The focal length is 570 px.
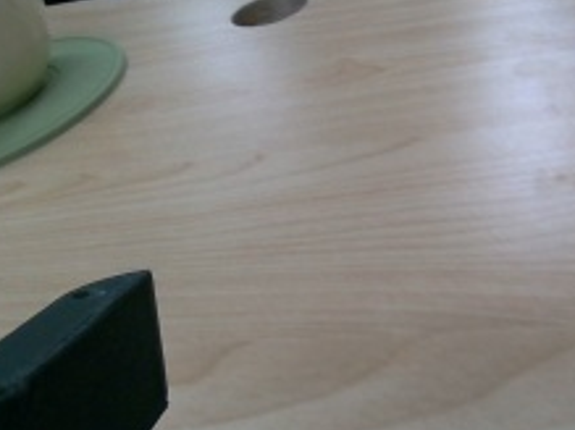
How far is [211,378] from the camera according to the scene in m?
0.165

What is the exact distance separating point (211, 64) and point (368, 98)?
11.2 centimetres

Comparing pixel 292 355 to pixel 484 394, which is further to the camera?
pixel 292 355

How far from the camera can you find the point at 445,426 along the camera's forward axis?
130mm

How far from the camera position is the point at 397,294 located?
0.166m

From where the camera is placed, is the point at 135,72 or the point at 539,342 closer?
the point at 539,342

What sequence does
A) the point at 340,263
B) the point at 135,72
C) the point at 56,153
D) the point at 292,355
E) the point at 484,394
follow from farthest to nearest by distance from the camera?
the point at 135,72 > the point at 56,153 > the point at 340,263 > the point at 292,355 > the point at 484,394

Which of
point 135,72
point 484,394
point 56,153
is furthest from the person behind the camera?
point 135,72

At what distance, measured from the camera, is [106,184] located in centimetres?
26.4

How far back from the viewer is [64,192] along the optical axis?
0.269 m

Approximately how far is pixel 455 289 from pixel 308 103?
5.31 inches

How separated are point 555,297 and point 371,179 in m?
0.085

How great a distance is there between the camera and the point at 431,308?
15.8cm

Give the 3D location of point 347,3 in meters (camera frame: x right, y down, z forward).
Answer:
(0.037, -0.124, 0.344)

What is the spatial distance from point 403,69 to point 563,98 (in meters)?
0.078

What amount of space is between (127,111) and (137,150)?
45mm

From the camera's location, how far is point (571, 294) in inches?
5.74

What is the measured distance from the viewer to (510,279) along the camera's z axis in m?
0.157

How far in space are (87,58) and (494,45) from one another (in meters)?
0.243

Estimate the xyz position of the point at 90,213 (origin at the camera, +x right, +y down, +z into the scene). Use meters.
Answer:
(-0.078, 0.000, 0.250)

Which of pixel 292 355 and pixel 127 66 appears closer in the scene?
pixel 292 355

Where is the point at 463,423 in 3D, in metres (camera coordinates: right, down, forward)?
(0.042, 0.050, 0.129)

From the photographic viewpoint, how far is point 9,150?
0.307m
